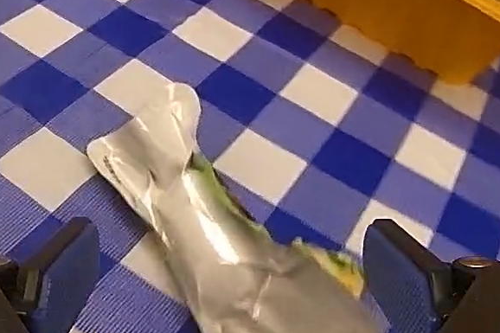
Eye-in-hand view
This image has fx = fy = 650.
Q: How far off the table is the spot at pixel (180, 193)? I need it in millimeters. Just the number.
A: 22
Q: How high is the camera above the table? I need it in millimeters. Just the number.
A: 175
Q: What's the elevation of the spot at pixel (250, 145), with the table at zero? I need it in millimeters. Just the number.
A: 0
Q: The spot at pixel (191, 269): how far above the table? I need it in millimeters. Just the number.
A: 16
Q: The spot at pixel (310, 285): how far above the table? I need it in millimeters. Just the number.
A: 23
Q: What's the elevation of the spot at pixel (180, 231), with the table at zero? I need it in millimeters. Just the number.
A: 18
